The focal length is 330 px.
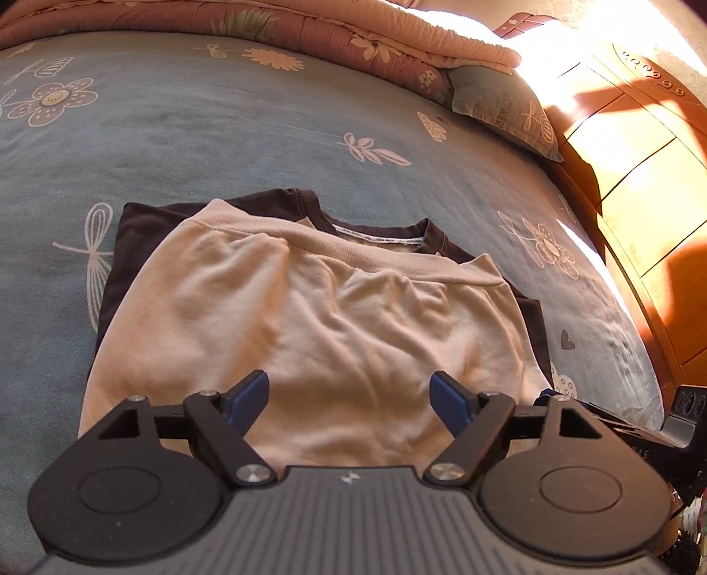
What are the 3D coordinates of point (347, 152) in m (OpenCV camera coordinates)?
(-0.003, -0.180, 0.382)

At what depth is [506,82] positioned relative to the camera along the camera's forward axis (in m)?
0.667

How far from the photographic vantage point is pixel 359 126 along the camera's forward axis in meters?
0.431

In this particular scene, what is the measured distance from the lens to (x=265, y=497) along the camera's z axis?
0.176 feet

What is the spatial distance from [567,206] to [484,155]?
30.5cm

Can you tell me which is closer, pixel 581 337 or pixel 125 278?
pixel 125 278

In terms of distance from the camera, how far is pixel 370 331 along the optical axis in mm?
232

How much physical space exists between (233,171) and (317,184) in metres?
0.089

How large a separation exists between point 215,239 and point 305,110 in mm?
294

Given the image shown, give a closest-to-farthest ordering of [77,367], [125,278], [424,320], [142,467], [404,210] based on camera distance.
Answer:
[142,467]
[77,367]
[125,278]
[424,320]
[404,210]

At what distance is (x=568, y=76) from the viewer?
2.576 ft

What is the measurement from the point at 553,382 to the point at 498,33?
92.2 cm

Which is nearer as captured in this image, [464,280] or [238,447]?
[238,447]

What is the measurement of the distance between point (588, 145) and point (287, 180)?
97.4cm

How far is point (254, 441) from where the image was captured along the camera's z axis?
168 millimetres

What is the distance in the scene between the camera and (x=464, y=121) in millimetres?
674

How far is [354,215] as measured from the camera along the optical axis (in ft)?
1.065

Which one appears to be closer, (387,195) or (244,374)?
(244,374)

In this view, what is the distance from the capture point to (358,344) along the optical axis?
215 mm

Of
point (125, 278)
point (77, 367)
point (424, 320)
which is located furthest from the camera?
point (424, 320)

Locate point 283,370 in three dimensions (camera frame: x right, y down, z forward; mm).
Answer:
(-40, 43, 190)

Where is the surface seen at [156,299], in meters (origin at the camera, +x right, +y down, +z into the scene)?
(-0.120, 0.001, 0.178)

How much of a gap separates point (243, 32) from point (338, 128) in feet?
1.330
